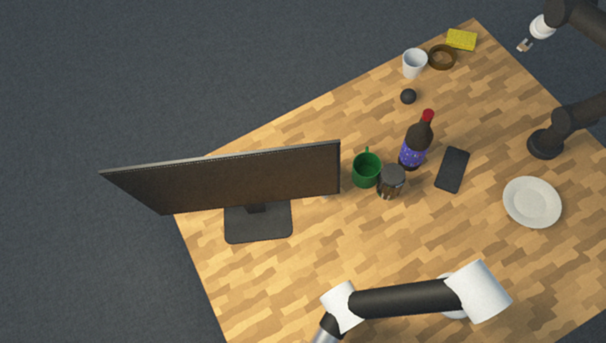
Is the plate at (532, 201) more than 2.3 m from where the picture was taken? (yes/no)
No
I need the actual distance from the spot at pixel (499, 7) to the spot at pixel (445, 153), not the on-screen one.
~1.74 m
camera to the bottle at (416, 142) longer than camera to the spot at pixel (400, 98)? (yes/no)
No
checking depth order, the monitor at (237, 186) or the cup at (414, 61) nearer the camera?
The monitor is closer.
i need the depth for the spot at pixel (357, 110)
Around 1.37 m.
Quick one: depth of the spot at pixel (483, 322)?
1.07 m, roughly.
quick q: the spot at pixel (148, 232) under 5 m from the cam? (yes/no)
Yes
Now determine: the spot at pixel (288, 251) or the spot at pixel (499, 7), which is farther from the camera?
Probably the spot at pixel (499, 7).
